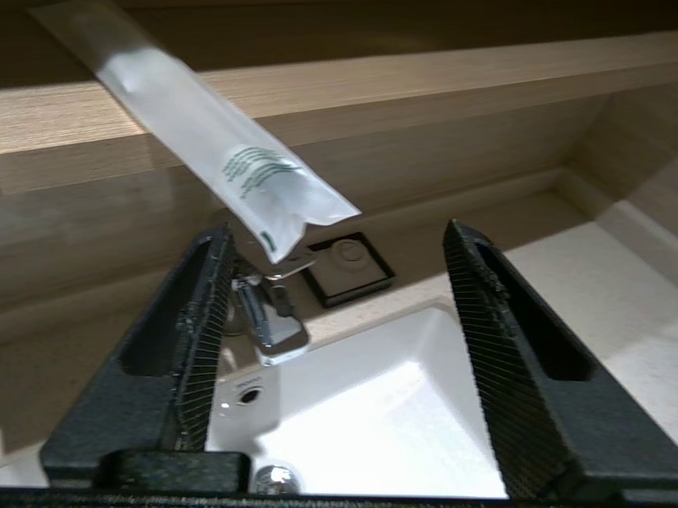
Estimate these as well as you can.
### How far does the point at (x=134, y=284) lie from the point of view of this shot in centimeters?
45.9 cm

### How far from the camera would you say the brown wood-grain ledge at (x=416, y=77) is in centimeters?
30.5 cm

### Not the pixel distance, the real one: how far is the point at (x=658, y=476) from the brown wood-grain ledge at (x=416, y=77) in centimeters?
27.5 cm

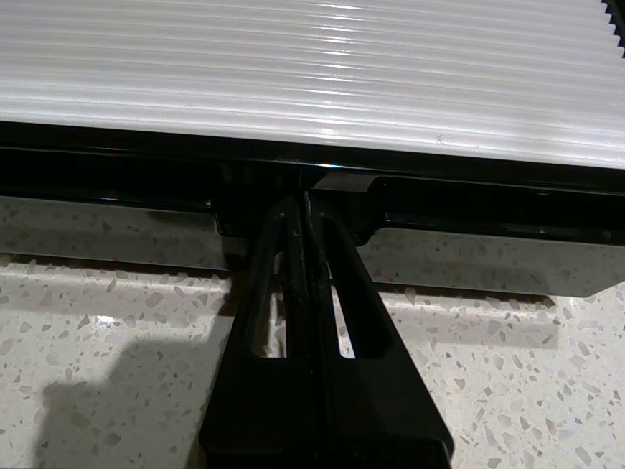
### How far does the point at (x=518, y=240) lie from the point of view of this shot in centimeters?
13.6 cm

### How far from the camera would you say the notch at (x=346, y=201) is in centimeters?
12.9 cm

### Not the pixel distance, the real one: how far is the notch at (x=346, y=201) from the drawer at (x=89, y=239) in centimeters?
8.0 cm

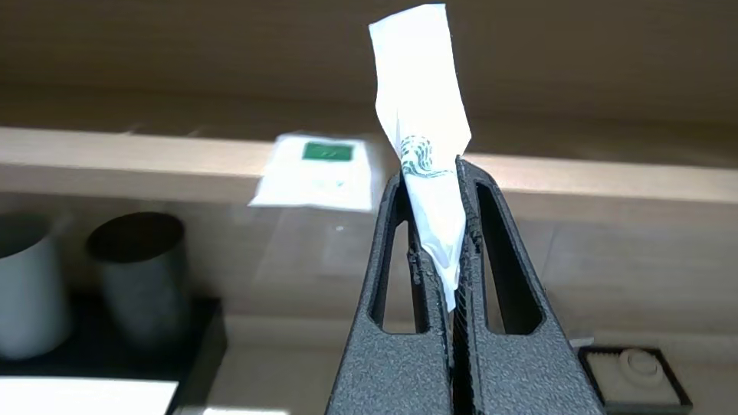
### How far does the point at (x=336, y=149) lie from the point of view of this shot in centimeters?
36.2 cm

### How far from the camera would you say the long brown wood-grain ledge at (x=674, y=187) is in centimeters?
34.0 cm

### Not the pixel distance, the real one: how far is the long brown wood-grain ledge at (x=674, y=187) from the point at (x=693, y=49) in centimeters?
17.2 cm

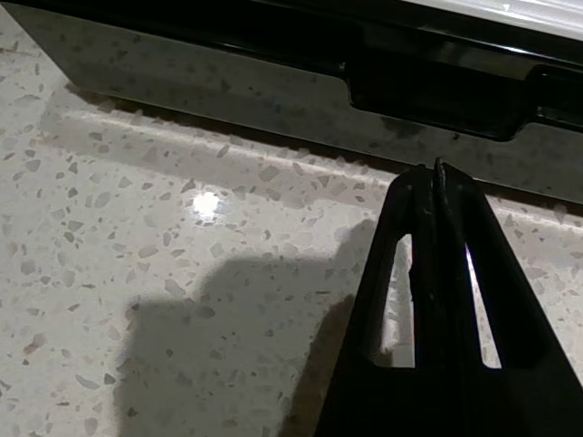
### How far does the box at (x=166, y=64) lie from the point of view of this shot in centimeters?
16.0 cm

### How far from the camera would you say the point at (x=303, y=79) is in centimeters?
14.5 cm

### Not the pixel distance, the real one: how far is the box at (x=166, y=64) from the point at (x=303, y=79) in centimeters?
3.8 cm

